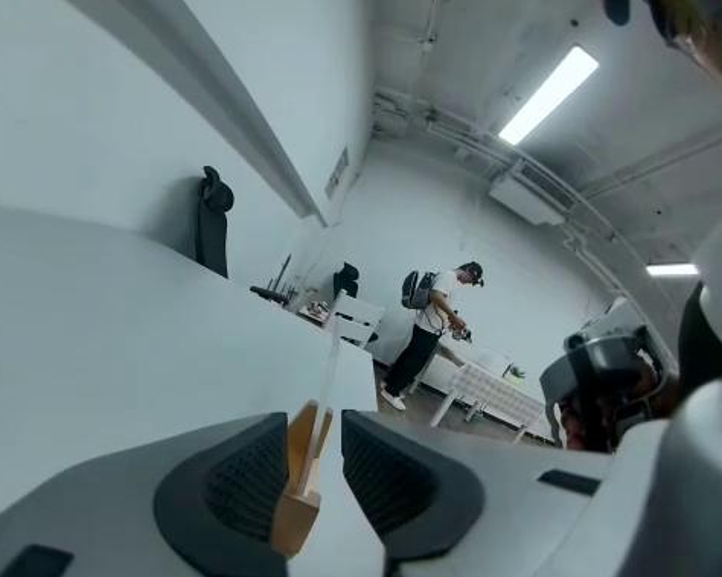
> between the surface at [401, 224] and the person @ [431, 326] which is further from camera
Of the two, the surface at [401, 224] and the person @ [431, 326], the farther is the surface at [401, 224].
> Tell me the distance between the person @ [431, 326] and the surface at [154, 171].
In the real scene, the person @ [431, 326] and the surface at [154, 171] are separated by 2.19 metres, point to point.
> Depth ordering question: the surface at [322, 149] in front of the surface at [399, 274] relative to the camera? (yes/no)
yes
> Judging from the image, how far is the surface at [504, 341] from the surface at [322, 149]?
Measured in 3D, the distance from the surface at [504, 341] to the surface at [322, 149] is 3.22 metres.
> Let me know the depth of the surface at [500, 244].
Measured from the camera, the surface at [500, 244] is 3.01 metres away.
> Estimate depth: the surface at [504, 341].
The estimated depth of the surface at [504, 341] from the camera is 3.02 metres.
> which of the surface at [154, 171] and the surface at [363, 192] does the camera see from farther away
Of the surface at [154, 171] and the surface at [363, 192], the camera is farther from the surface at [363, 192].
